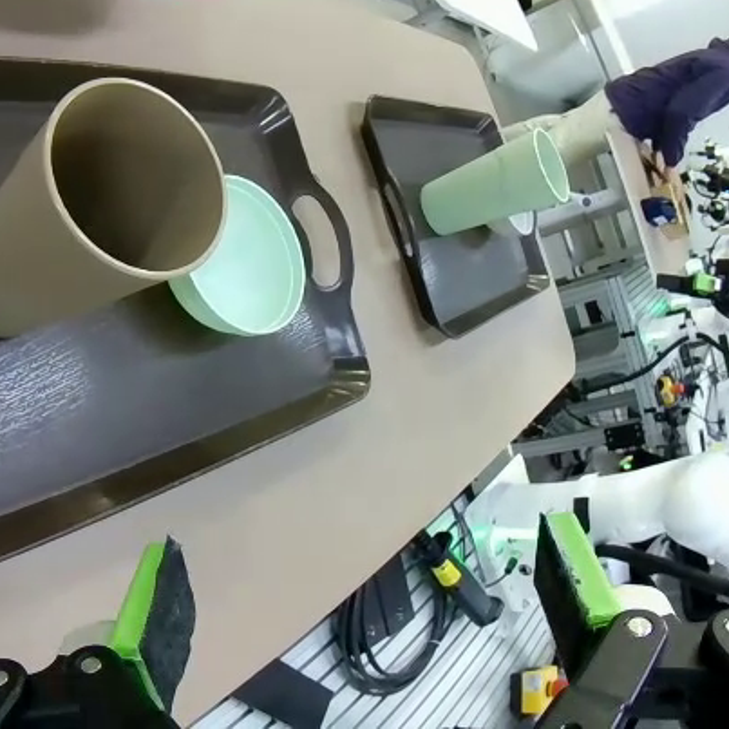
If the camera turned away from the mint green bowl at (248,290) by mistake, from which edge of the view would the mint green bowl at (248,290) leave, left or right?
left

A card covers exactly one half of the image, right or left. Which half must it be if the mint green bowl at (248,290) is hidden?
left

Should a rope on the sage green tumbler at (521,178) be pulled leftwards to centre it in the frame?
yes

